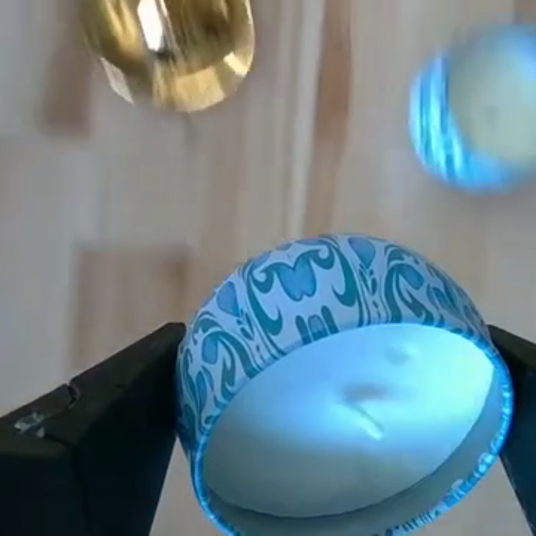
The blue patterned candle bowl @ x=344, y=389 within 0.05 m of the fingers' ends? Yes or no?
Yes.

